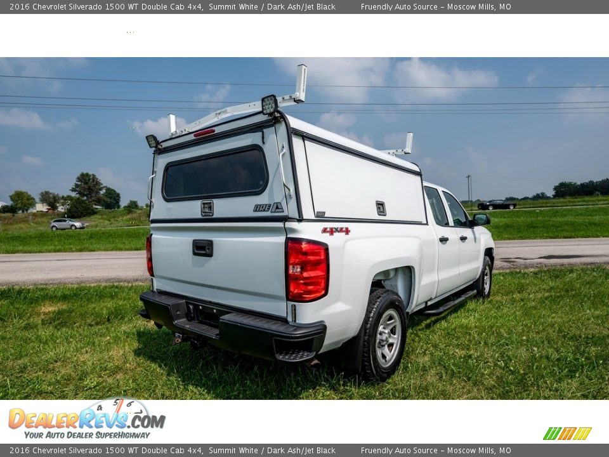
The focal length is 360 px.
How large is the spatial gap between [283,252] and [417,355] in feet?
7.20

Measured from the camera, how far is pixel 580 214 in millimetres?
29094

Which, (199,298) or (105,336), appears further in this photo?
(105,336)

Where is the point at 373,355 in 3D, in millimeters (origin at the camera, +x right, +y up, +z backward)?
(614, -1124, -3199)

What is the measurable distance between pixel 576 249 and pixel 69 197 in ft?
242

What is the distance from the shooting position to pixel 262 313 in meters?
2.88

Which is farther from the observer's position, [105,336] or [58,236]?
[58,236]

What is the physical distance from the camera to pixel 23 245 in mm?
19172

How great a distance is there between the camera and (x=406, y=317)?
3752 millimetres

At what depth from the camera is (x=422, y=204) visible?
4.55m

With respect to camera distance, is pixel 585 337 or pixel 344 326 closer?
pixel 344 326

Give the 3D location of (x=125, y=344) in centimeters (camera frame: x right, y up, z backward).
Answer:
(-216, -140, -437)

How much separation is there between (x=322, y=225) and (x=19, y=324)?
512 centimetres

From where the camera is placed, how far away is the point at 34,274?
1002 cm

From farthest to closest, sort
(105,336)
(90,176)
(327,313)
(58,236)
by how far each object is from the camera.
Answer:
(90,176) > (58,236) > (105,336) > (327,313)

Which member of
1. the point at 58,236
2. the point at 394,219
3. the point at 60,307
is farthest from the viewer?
the point at 58,236

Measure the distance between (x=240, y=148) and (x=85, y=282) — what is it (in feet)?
24.0

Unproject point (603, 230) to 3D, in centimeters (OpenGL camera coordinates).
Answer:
(1561, -12, -1891)

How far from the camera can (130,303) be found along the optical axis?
20.2ft

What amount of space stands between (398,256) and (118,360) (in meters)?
3.16

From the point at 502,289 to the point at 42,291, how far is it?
8899 mm

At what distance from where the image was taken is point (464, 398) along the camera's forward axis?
307 centimetres

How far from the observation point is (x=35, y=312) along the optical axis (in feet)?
19.1
